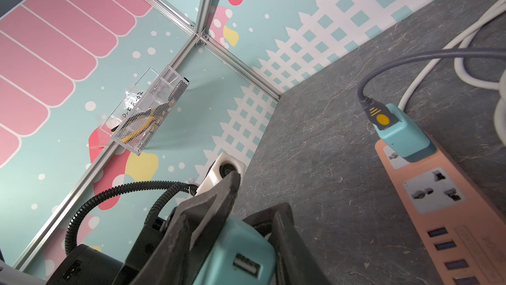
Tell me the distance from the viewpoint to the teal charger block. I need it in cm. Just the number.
8.1

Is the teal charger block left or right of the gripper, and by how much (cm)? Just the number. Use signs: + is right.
+0.3

